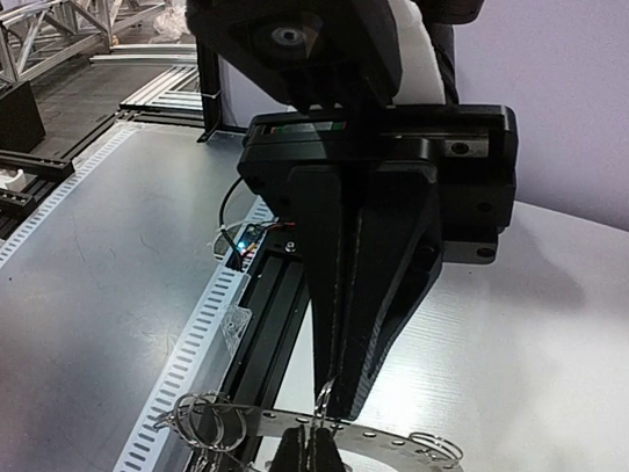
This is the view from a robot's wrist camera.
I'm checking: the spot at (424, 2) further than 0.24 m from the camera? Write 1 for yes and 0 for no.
0
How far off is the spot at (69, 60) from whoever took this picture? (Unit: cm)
It's 340.7 cm away.
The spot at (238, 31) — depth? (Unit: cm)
About 7.1 cm.
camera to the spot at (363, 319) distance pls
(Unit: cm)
That's 11.1 cm.
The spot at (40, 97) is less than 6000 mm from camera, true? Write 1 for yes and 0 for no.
1
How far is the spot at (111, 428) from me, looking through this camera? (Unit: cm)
Somewhere near 33.8 cm.
